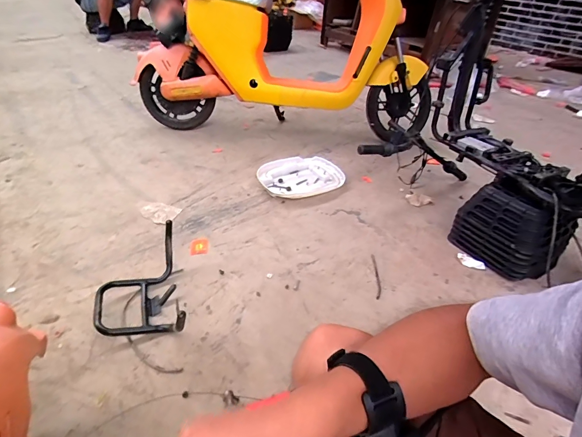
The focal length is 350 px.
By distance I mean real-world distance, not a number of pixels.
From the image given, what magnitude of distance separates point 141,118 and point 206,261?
3.682 feet

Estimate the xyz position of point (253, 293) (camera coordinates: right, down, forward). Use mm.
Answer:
(-104, 209, 978)

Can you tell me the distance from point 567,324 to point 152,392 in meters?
0.76

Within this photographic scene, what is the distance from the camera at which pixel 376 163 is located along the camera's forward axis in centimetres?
160.7

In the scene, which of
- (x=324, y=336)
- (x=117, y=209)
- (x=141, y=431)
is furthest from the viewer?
(x=117, y=209)

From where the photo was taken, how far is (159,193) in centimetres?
131.3

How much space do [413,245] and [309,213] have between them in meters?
0.38

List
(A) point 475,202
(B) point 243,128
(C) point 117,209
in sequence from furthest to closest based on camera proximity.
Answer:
(B) point 243,128
(C) point 117,209
(A) point 475,202

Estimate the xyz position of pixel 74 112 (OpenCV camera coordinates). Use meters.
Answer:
(-1.143, -0.558, 1.806)

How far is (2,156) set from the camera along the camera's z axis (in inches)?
56.71

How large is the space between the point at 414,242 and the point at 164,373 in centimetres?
85.0

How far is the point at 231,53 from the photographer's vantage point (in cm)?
150.2

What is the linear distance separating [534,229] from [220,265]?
90.7 cm

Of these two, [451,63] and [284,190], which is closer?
[451,63]

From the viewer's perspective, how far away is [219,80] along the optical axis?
158.0 centimetres

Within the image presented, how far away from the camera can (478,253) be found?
112.0 cm

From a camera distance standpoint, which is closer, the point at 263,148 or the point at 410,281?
the point at 410,281

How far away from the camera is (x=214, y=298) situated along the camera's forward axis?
37.78 inches

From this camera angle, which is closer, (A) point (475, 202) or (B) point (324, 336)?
(B) point (324, 336)

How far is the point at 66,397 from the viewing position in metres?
0.74

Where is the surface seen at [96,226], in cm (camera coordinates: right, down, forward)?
(-65.0, 2.8, 115.8)

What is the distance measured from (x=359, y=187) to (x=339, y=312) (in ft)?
2.09

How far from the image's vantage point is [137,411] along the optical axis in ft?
2.36
